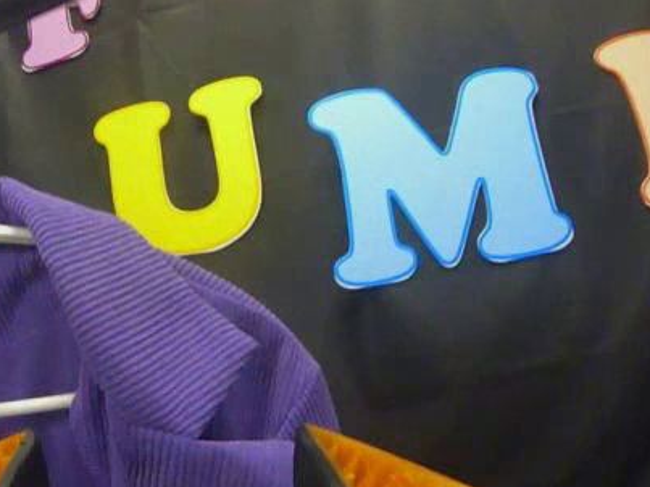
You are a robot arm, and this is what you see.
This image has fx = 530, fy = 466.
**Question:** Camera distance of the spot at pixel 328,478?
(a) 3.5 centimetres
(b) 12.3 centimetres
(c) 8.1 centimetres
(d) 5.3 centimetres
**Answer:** b

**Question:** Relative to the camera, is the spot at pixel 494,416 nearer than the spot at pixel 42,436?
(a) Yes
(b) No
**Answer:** b

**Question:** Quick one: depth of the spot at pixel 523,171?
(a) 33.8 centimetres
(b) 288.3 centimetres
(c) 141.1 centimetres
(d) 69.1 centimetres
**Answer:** d

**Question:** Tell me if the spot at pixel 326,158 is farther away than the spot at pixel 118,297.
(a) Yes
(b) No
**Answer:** a

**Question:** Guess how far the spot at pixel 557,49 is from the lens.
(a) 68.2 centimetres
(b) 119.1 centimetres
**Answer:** a

